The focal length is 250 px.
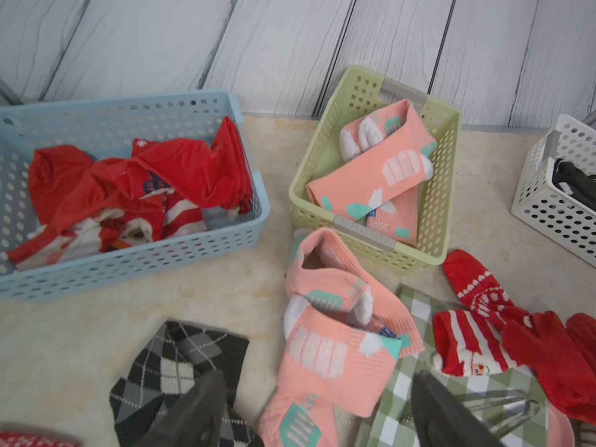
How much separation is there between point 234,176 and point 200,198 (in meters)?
0.049

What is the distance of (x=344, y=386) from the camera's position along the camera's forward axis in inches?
9.61

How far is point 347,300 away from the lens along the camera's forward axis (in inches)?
11.43

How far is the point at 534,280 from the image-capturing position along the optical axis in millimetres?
389

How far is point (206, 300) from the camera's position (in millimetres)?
318

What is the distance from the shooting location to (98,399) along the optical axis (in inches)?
10.32

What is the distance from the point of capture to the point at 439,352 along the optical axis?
308 millimetres

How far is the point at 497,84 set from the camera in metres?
0.494

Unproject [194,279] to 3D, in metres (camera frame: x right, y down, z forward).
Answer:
(-0.133, 0.068, 0.327)

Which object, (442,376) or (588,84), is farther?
(588,84)

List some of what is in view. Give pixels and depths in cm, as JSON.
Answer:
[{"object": "pink socks", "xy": [331, 349], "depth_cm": 24.9}]

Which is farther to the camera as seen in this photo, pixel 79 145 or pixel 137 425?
pixel 79 145

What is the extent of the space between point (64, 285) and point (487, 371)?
50.4 cm

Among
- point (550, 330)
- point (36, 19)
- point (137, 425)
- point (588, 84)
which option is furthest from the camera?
point (588, 84)

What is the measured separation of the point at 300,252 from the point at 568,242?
0.488 m

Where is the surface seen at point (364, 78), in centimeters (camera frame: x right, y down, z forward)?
(11.5, -22.9, 43.0)

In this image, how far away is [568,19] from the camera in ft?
1.346

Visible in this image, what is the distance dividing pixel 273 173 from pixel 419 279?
0.275m
